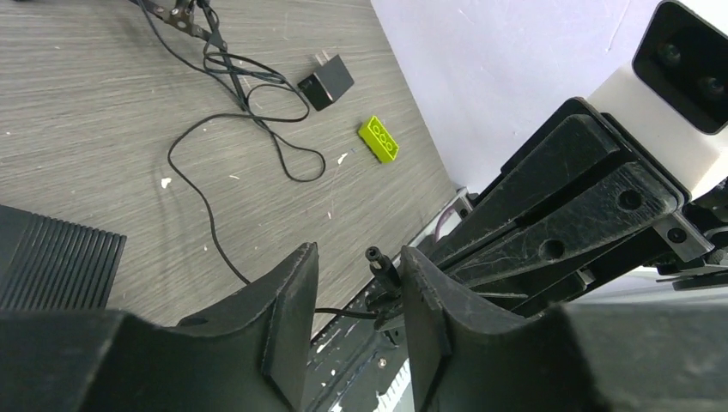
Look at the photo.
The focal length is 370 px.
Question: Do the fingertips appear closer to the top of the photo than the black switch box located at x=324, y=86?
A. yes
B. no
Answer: B.

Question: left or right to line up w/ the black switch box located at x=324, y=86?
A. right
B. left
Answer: B.

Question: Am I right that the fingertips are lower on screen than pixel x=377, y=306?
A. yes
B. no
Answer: B.

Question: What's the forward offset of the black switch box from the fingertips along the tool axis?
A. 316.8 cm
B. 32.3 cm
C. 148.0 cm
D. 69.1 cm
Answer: B.

